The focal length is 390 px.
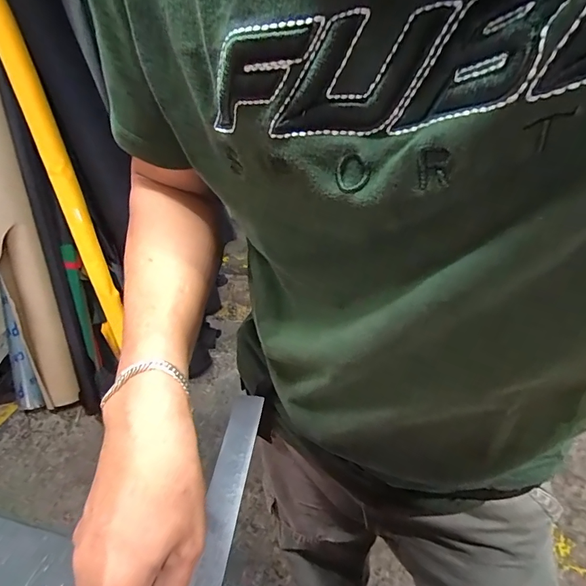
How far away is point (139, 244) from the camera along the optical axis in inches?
12.17

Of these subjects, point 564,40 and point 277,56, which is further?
point 277,56

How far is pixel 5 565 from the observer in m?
0.27

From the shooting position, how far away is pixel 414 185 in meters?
0.17

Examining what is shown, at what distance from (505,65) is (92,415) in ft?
5.82

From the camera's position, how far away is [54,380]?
1507mm

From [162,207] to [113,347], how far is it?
4.794 feet

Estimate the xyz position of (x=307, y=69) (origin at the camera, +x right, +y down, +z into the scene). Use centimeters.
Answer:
(0.4, -8.9, 17.2)

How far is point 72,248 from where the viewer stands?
1.50m

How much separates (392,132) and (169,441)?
0.19 metres

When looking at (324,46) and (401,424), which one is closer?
(324,46)

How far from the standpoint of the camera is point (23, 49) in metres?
1.39

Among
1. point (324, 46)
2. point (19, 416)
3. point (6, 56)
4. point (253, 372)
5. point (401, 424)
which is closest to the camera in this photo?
point (324, 46)

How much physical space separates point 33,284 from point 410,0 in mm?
1696

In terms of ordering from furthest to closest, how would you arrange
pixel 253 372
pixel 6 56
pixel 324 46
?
pixel 6 56, pixel 253 372, pixel 324 46

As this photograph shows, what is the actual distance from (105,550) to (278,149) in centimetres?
22.0

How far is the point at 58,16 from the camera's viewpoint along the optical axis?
1492 millimetres

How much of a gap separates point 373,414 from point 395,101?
18.9 centimetres

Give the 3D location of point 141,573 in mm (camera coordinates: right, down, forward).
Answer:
(-79, 147, 182)

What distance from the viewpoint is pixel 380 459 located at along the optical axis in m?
0.30

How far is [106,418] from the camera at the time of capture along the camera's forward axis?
232mm

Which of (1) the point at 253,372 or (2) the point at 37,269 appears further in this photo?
(2) the point at 37,269

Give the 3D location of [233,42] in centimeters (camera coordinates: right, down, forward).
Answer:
(-2.6, -10.3, 17.3)
